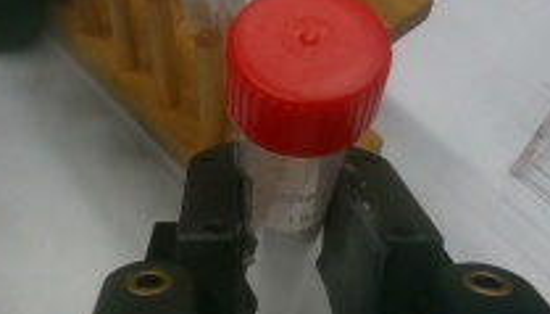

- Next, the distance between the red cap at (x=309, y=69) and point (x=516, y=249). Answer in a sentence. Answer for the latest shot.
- The 3D distance between the red cap at (x=309, y=69) and point (x=516, y=249) comes to 202 millimeters.
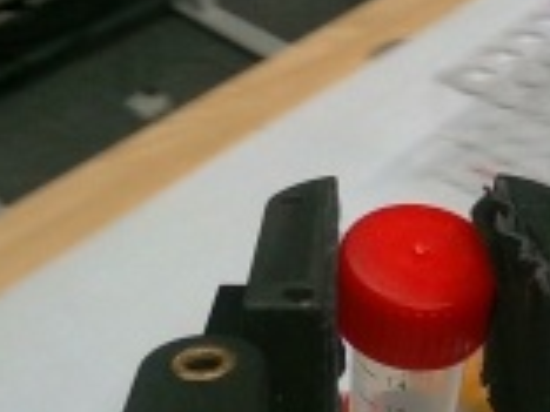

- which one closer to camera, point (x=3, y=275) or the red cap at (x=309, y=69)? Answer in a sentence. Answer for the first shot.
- Out of point (x=3, y=275) and the red cap at (x=309, y=69), closest to the camera is the red cap at (x=309, y=69).
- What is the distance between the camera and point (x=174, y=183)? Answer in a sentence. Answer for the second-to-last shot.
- The distance from the camera to point (x=174, y=183) is 238 millimeters.
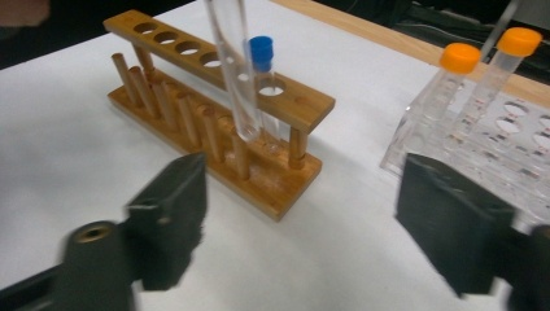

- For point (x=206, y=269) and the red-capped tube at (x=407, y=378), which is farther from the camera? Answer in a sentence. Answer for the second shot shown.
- Of point (x=206, y=269) and the red-capped tube at (x=407, y=378), the one farther from the camera is point (x=206, y=269).
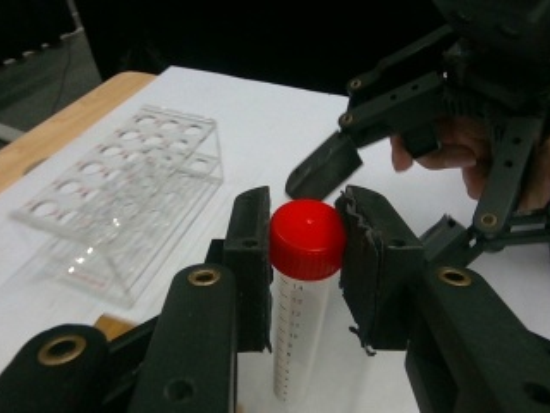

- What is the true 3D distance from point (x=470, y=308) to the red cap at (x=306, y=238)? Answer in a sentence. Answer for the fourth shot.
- From point (x=470, y=308) to the red cap at (x=306, y=238) it is 41 millimeters.
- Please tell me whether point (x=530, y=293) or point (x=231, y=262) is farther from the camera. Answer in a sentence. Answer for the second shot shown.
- Given point (x=530, y=293) and point (x=231, y=262), the farther one from the lens is point (x=231, y=262).
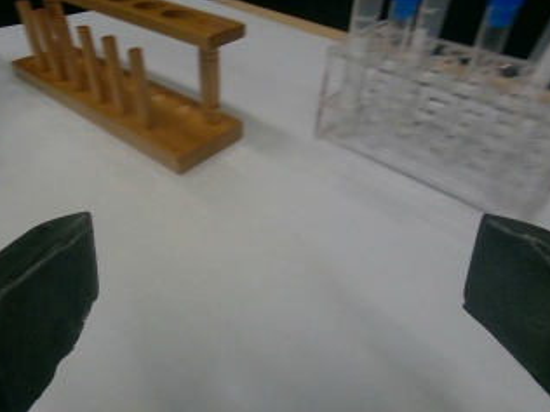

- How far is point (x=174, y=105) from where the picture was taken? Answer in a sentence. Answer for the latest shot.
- The camera sees point (x=174, y=105) at a depth of 298 millimeters.
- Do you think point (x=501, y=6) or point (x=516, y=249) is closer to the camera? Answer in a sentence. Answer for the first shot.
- In the comparison between point (x=501, y=6) and point (x=516, y=249), the closer to the camera is point (x=516, y=249).
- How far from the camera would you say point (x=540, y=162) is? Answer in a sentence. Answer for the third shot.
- Point (x=540, y=162) appears at a camera distance of 186 millimeters.
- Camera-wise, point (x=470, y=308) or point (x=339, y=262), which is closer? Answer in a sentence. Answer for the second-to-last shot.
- Between point (x=470, y=308) and point (x=339, y=262), the one closer to the camera is point (x=470, y=308).
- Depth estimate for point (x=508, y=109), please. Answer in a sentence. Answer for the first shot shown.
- The z-distance from the camera to point (x=508, y=109) is 280 millimeters.
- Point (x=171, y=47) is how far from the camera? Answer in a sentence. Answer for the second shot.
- Point (x=171, y=47) sits 1950 millimeters from the camera.
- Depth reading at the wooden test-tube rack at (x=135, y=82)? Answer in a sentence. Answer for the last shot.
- Measured from the camera, the wooden test-tube rack at (x=135, y=82) is 245 millimeters away.
